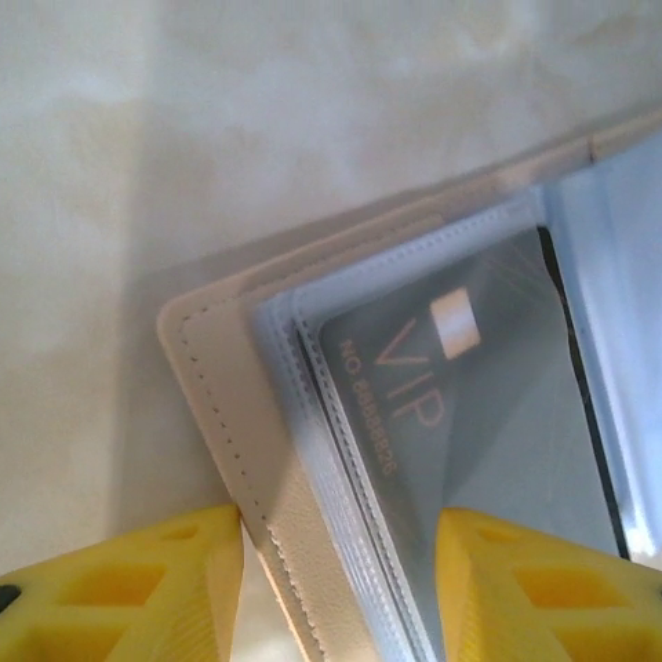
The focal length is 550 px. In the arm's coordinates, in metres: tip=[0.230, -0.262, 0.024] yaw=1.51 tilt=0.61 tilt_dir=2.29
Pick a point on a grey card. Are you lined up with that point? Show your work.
Grey card: at (454, 414)
Going straight down, the gripper lands at: (325, 522)
Offset right in the image: about 0.025 m
Offset up in the image: about 0.019 m
Image right, in the arm's axes = (cos(yaw), sin(yaw)) = (cos(1.51), sin(1.51)) = (0.061, 0.998)
Image up, in the arm's axes = (-sin(yaw), cos(yaw)) = (-0.998, 0.061)
Move = offset right * image right + offset up * image up = 0.025 * (0.061, 0.998) + 0.019 * (-0.998, 0.061) = (-0.017, 0.026) m
Target = tip + move = (0.230, -0.262) + (-0.017, 0.026) = (0.213, -0.236) m
Length of the move = sqrt((-0.017)^2 + 0.026^2) = 0.031 m
Lined up (within 0.02 m)? 0.031 >= 0.02, so no
